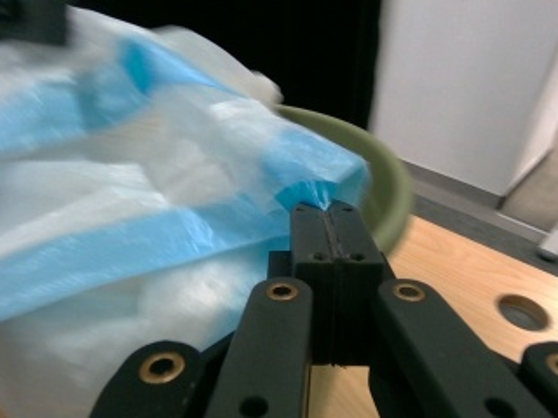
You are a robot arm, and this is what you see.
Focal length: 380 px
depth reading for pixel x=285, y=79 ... 1.5 meters
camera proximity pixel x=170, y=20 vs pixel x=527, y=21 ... pixel x=170, y=20
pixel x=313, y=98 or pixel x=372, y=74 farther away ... pixel x=372, y=74
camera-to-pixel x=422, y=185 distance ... 1.9 meters
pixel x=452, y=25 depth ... 1.5 meters
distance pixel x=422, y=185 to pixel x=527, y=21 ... 0.8 meters
